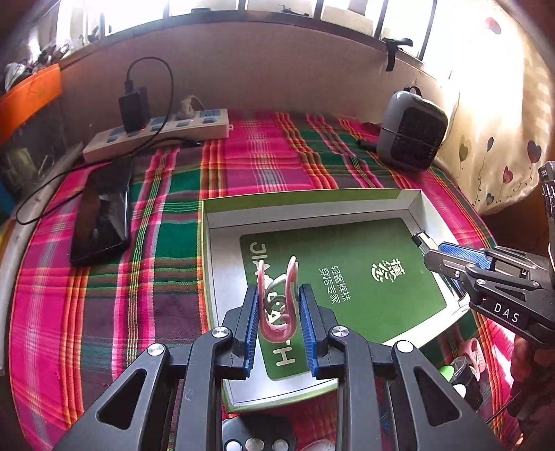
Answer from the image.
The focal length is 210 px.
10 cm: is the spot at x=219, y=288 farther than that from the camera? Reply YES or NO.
YES
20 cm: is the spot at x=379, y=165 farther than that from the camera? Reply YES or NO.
YES
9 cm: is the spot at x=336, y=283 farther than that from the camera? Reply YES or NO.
YES
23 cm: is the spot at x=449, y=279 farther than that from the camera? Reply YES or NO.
NO
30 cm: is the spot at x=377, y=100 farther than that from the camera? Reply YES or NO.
YES
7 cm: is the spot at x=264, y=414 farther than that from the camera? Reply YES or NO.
YES
